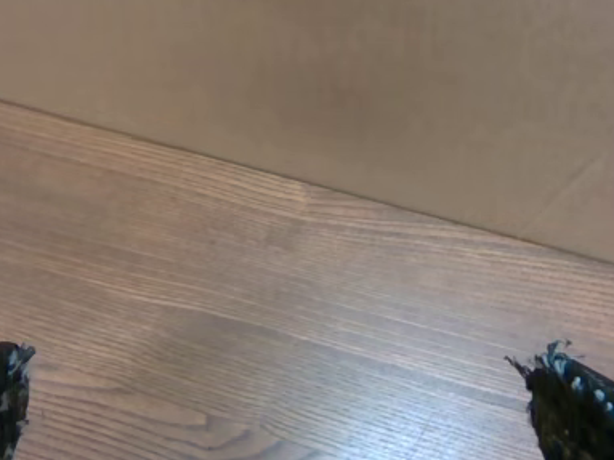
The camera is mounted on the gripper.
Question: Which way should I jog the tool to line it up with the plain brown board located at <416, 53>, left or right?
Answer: Right

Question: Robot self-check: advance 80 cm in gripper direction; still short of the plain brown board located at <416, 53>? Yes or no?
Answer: No

